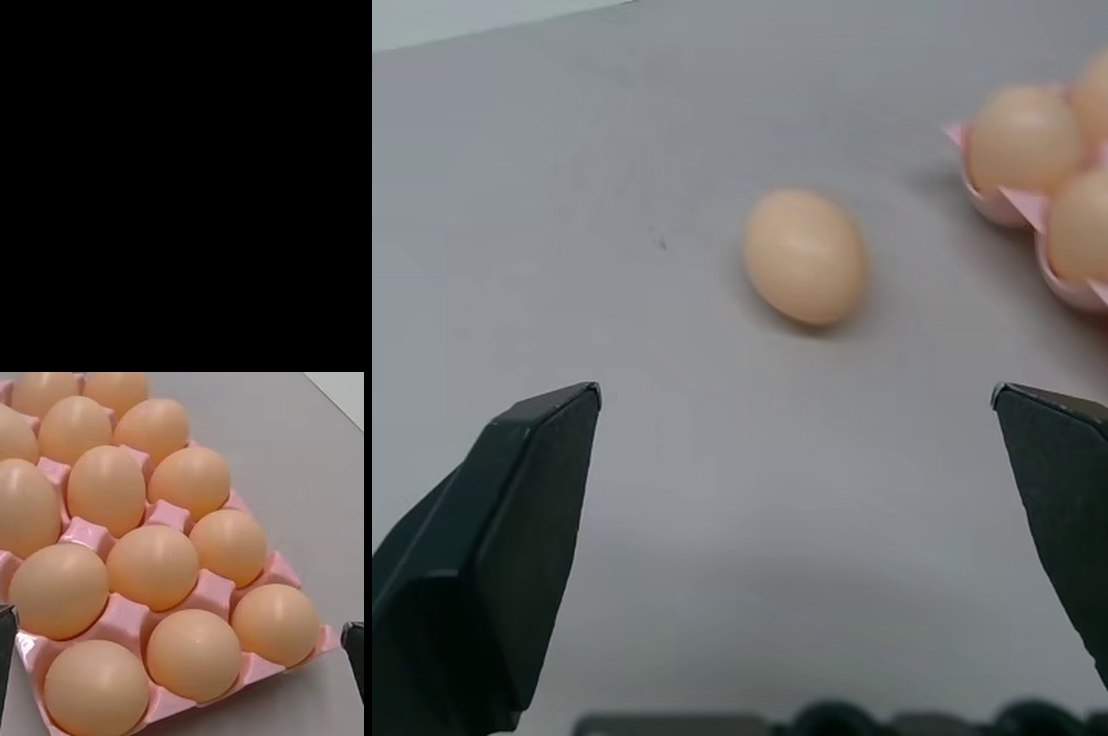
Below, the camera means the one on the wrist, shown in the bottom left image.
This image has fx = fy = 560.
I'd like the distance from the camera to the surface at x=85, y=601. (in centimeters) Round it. 23 cm
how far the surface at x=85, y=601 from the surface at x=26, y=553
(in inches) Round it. 2 in
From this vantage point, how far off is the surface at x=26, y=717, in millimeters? 229 mm
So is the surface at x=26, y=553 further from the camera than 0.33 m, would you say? no
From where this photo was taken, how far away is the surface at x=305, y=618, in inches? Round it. 10 in
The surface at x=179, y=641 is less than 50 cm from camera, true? yes
